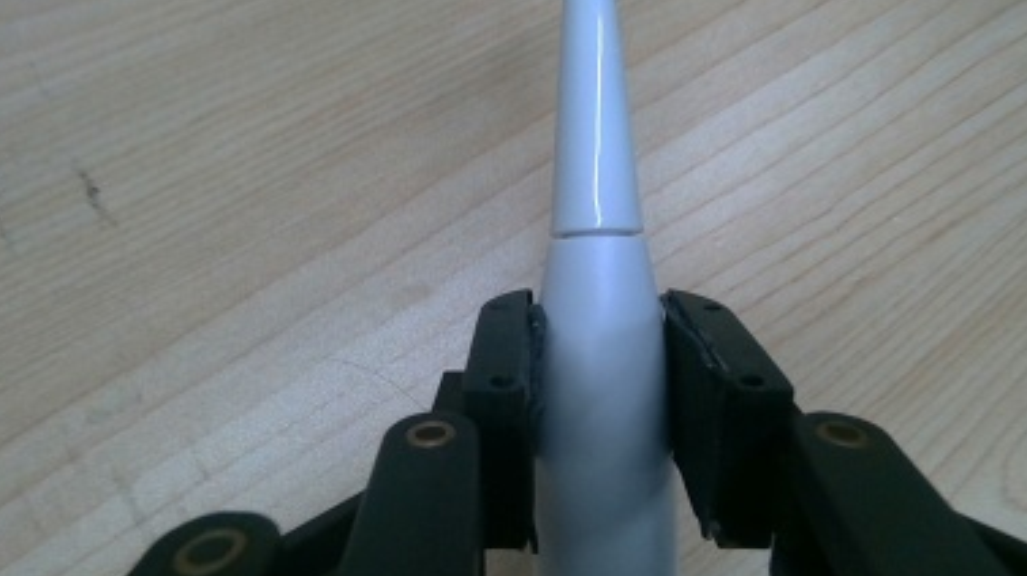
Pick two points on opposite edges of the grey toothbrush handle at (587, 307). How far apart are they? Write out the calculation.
Physical size: about 1.9 cm
Edges: (544, 307), (658, 307)
Apparent size = 658 - 544 = 114 px
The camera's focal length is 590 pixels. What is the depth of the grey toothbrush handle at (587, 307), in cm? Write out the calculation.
Depth = focal length * physical size / apparent size = 590 * 1.9 / 114 = 9.8 cm
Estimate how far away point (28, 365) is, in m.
0.130
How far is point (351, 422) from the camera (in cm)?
13.0
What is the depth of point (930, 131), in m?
0.146
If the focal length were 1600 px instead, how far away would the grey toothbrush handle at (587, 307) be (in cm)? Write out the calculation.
Depth = focal length * physical size / apparent size = 1600 * 1.9 / 114 = 26.7 cm
